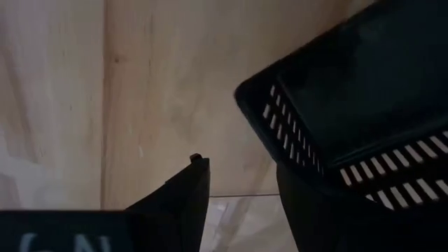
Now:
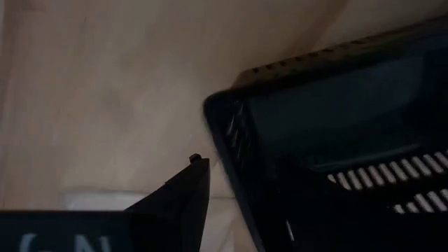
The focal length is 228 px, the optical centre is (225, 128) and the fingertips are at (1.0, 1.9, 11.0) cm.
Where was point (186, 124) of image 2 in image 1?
[241, 126]
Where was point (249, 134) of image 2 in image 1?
[291, 119]
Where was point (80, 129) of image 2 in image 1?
[161, 145]
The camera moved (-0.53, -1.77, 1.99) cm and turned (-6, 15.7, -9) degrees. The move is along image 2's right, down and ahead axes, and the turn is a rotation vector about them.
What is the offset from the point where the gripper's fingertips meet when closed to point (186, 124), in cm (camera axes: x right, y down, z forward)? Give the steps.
In image 1: (241, 126)
Lens distortion: small
With the camera's turn undone = (241, 126) rotated by (6, -15.7, 9) degrees = (180, 99)
Shift in y = 99 − 124 = -25 px
Pixels from centre = 99 − 128 = -29 px
Depth = (focal length × move down − pixels from centre × move ahead) / shift = (228 × (-1.77) − (-29) × 1.99) / (-25) = (-403.56 − (-57.71)) / (-25) = -345.85 / (-25) = 13.8 cm
Right of the camera = (x − centre x) × depth / focal length = (186 − 225) × 13.8 / 228 = -2.4 cm
Down from the camera = (y − centre y) × depth / focal length = (124 − 128) × 13.8 / 228 = -0.2 cm
From the fingertips = (right, down, depth) − fingertips = (-2.4, -0.2, 13.8) − (1.0, 1.9, 11.0) = (-3.4, -2.1, 2.8) cm
Between the fingers? no
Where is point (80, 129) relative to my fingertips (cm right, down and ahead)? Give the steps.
In image 1: (161, 145)
Lens distortion: small
With the camera's turn undone = (161, 145) rotated by (6, -15.7, 9) degrees = (86, 105)
Shift in y = 105 − 129 = -24 px
Pixels from centre = 105 − 128 = -23 px
Depth = (focal length × move down − pixels from centre × move ahead) / shift = (228 × (-1.77) − (-23) × 1.99) / (-24) = (-403.56 − (-45.77)) / (-24) = -357.79 / (-24) = 14.9 cm
Right of the camera = (x − centre x) × depth / focal length = (80 − 225) × 14.9 / 228 = -9.5 cm
Down from the camera = (y − centre y) × depth / focal length = (129 − 128) × 14.9 / 228 = 0.1 cm
From the fingertips = (right, down, depth) − fingertips = (-9.5, 0.1, 14.9) − (1.0, 1.9, 11.0) = (-10.5, -1.8, 3.9) cm
Between the fingers? no
